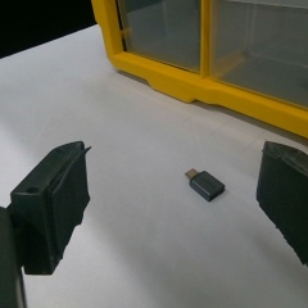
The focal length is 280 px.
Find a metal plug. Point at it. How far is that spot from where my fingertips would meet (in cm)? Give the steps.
Where the fingertips would meet: pixel (173, 170), depth ~ 11.2 cm
Metal plug: pixel (205, 185), depth ~ 17.7 cm
Forward = object depth - fingertip depth = 17.7 - 11.2 = 6.5 cm
Right of the fingertips ~ 2.6 cm
Down from the fingertips ~ 1.4 cm
Distance = sqrt(forward**2 + right**2 + down**2) = sqrt(6.5**2 + 2.6**2 + 1.4**2) = 7.1 cm
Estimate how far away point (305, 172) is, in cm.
8.1
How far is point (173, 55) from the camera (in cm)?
26.4
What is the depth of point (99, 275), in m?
0.146
